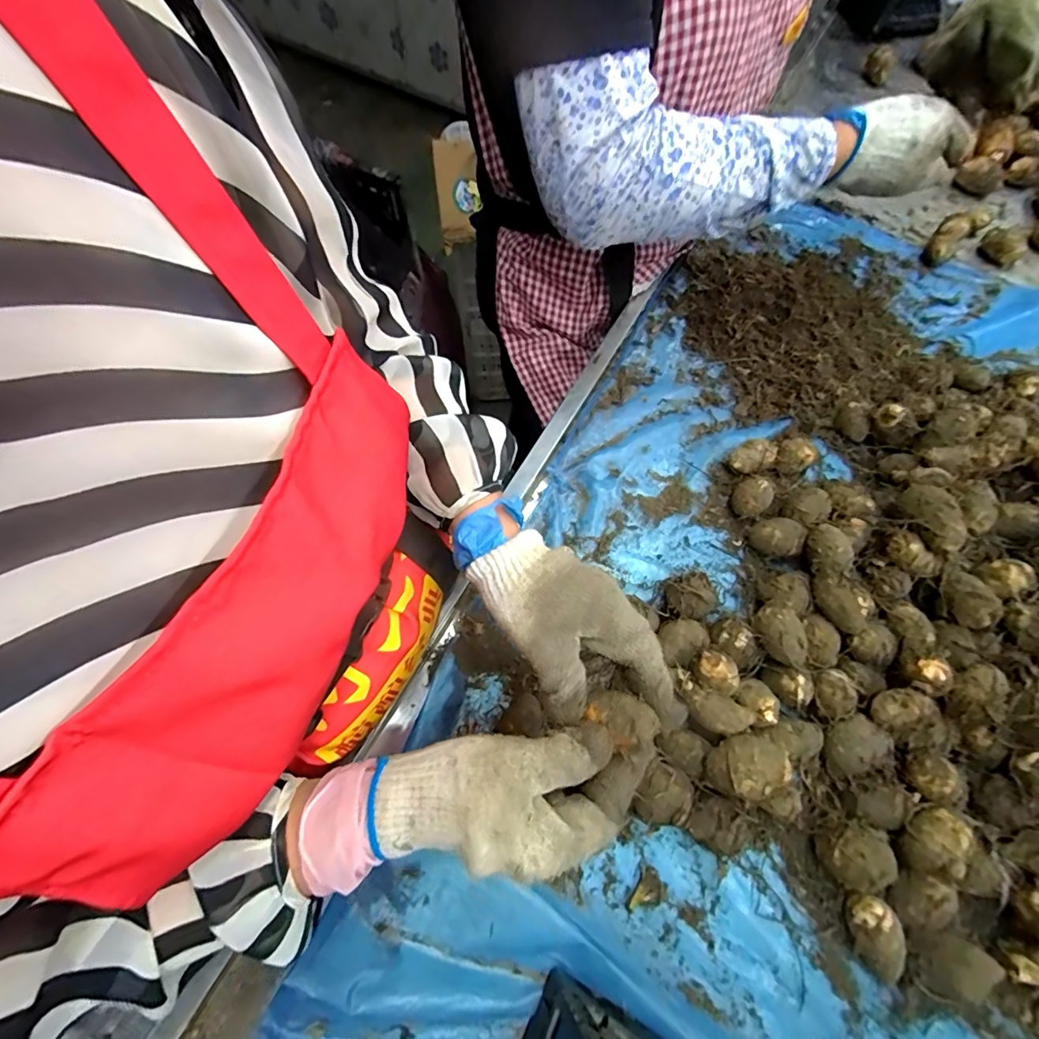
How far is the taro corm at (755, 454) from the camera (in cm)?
51.1
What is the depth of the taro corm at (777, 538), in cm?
48.1
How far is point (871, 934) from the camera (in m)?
0.345
